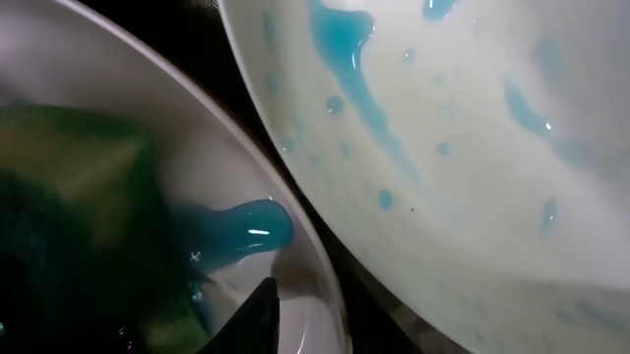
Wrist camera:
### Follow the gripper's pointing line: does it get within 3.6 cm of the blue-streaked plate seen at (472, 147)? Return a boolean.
False

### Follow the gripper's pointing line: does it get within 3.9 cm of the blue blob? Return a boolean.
True

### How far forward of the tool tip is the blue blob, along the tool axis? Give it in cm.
1.0 cm.

